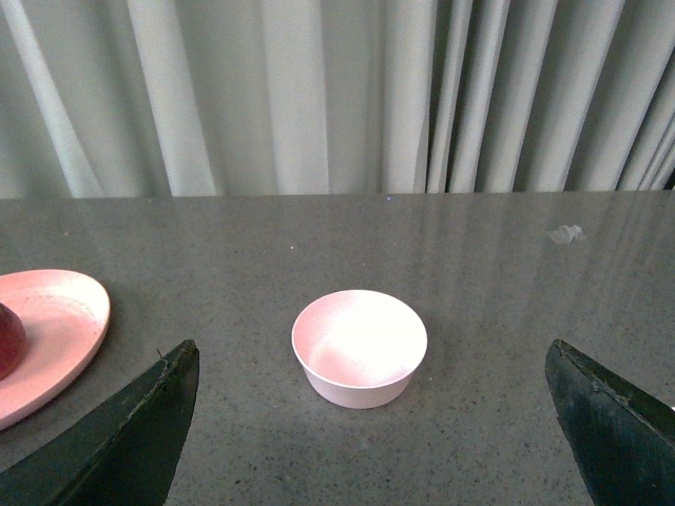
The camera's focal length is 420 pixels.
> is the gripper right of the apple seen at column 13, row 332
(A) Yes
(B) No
A
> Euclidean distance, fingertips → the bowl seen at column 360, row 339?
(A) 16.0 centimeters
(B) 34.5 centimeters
B
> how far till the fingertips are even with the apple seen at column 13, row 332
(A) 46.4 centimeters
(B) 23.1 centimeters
B
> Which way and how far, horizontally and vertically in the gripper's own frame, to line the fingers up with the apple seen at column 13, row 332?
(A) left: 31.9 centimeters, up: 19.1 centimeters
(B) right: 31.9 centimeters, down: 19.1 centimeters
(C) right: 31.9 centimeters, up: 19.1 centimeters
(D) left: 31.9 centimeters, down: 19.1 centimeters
D
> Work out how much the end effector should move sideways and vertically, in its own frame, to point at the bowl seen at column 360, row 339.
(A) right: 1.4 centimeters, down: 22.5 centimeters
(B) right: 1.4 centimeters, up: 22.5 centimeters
A
